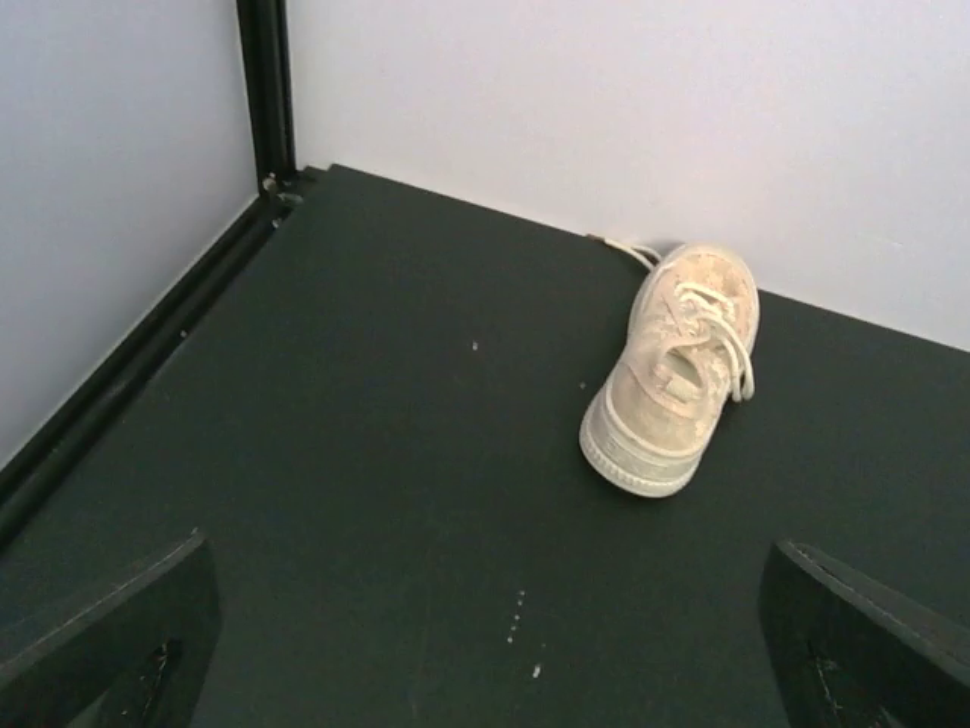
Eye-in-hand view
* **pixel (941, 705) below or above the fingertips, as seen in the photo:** below
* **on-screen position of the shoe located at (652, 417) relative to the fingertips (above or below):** above
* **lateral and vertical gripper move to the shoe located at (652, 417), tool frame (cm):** right by 9.5 and down by 10.9
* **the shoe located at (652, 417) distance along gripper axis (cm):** 23.9
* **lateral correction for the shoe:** right
